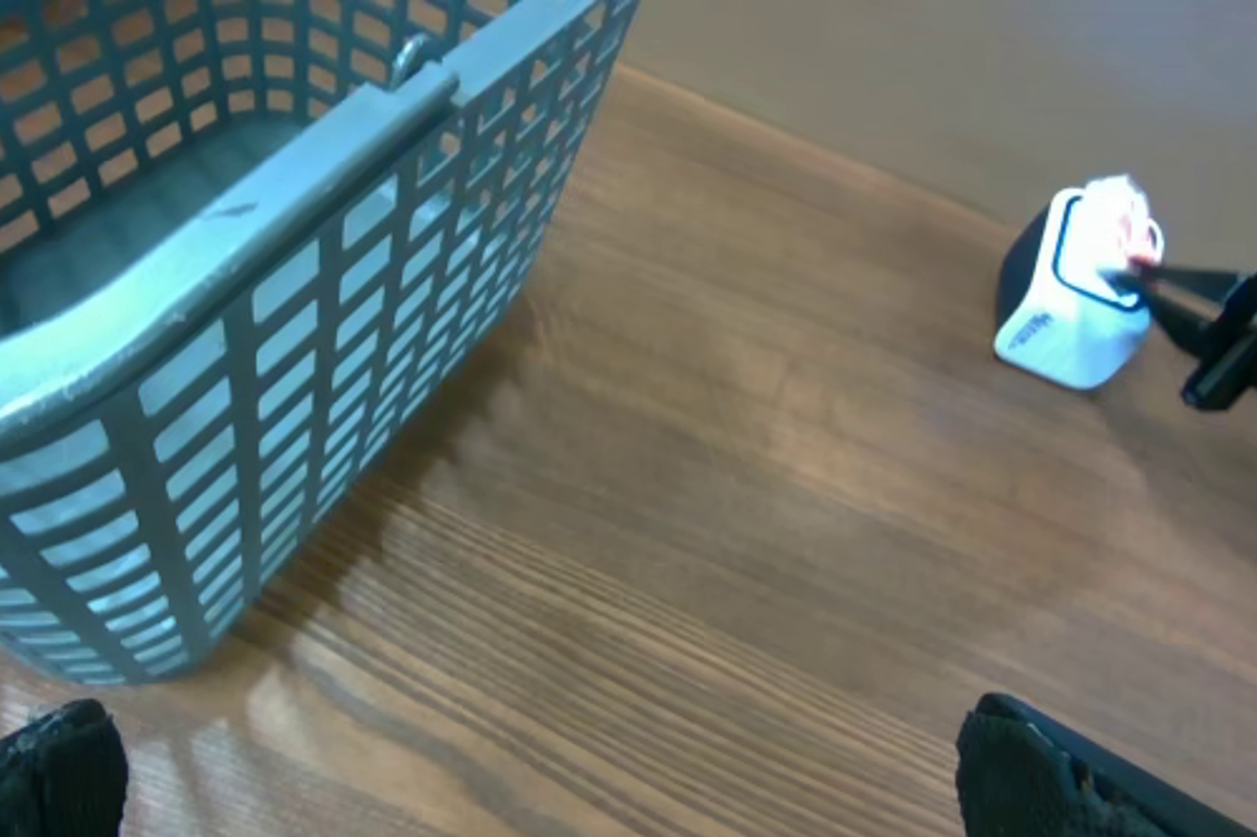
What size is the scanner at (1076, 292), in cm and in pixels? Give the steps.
Actual size ≈ 16.1 cm
Edge pixels: (1063, 385), (1094, 179)
Size in the image = √((1094 - 1063)² + (385 - 179)²) = 208 px
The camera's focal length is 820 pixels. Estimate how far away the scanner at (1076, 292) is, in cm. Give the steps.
Distance = focal length · actual size / size in the image = 820 · 16.1 / 208 = 63.5 cm
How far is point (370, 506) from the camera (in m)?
0.44
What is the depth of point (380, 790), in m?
0.36
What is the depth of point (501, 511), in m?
0.46
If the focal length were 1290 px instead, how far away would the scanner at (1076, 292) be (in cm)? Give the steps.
Distance = focal length · actual size / size in the image = 1290 · 16.1 / 208 = 99.9 cm
